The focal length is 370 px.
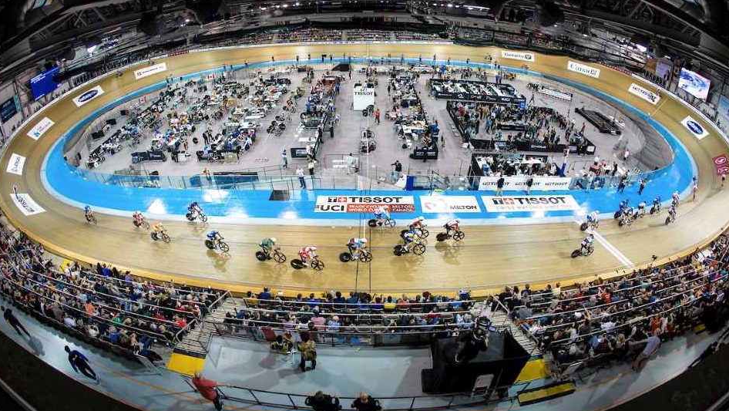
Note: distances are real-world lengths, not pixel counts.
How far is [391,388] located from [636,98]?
119 ft

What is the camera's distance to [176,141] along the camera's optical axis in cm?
2654

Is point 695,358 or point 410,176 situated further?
point 410,176

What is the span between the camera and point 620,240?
51.8 feet

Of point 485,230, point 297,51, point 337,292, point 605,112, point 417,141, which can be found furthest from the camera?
point 297,51

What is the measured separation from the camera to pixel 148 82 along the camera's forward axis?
3834 cm

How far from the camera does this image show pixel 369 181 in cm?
2149

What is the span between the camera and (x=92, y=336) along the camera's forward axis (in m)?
8.40

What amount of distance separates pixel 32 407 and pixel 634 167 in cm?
3199

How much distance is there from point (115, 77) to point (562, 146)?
3999 centimetres

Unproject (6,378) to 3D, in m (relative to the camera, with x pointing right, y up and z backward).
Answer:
(-2.80, -1.35, -2.86)

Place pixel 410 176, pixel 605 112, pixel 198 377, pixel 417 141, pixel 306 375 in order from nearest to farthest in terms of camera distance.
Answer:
1. pixel 198 377
2. pixel 306 375
3. pixel 410 176
4. pixel 417 141
5. pixel 605 112

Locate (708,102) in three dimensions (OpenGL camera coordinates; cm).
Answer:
(2356, 707, -2541)

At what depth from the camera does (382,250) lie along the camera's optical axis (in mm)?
14957

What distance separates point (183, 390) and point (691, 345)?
35.9ft

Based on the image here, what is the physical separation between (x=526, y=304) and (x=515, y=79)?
124ft

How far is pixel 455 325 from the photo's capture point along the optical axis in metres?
8.63

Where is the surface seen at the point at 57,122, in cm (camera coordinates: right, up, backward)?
(-2371, 636, -2835)

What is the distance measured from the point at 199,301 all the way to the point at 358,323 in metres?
4.81

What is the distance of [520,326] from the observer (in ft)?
30.7

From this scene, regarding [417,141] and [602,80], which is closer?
[417,141]

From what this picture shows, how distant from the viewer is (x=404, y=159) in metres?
25.5

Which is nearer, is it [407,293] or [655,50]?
[407,293]
